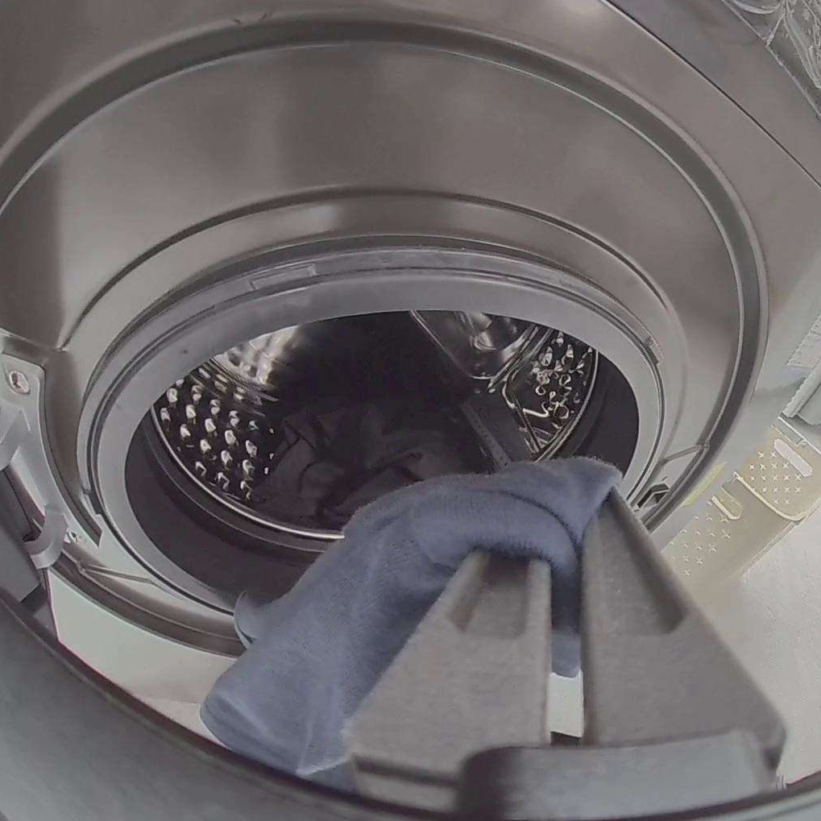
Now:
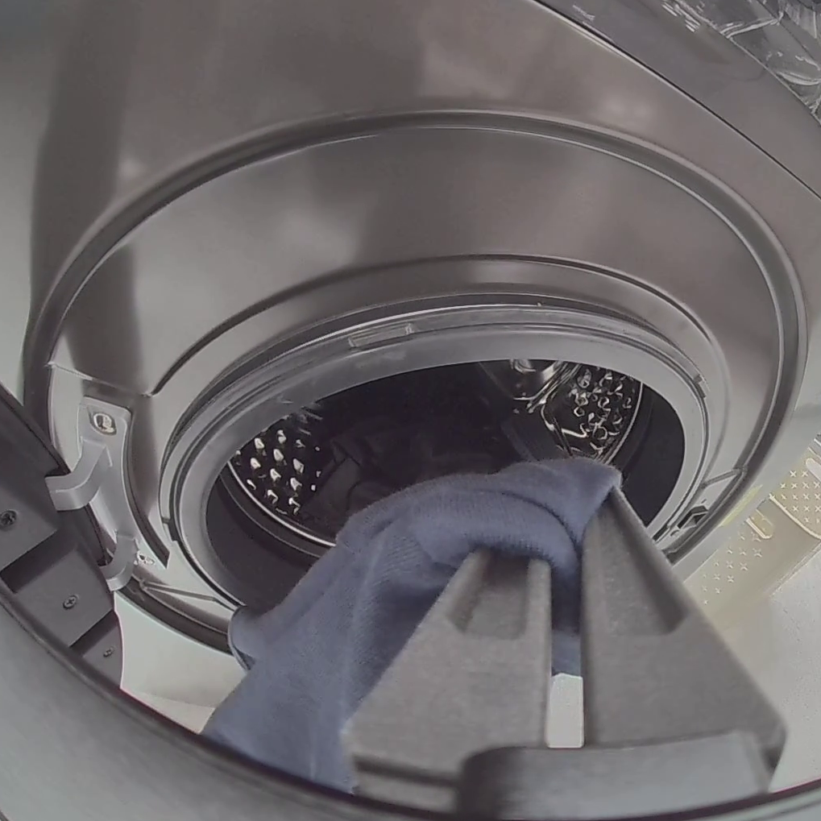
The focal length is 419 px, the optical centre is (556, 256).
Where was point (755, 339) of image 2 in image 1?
[713, 304]
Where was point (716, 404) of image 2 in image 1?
[672, 373]
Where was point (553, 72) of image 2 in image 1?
out of view
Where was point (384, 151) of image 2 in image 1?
[281, 66]
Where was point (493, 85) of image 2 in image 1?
out of view
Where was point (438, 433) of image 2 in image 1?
[389, 411]
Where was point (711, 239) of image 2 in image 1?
[657, 183]
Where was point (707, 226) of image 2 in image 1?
[653, 168]
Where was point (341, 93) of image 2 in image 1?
[235, 3]
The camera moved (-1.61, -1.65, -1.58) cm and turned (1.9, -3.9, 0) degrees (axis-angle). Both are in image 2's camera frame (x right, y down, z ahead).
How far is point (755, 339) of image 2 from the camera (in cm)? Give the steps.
Same point in image 1: (713, 304)
Lens distortion: too large to triangulate
Depth ≈ 22.6 cm
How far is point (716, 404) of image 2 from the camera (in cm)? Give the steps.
Same point in image 1: (672, 373)
Lens distortion: too large to triangulate
Depth ≈ 24.2 cm
